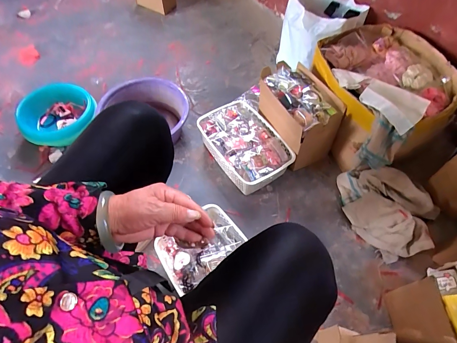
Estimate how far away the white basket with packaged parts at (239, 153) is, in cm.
91.6
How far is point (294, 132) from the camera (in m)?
0.82
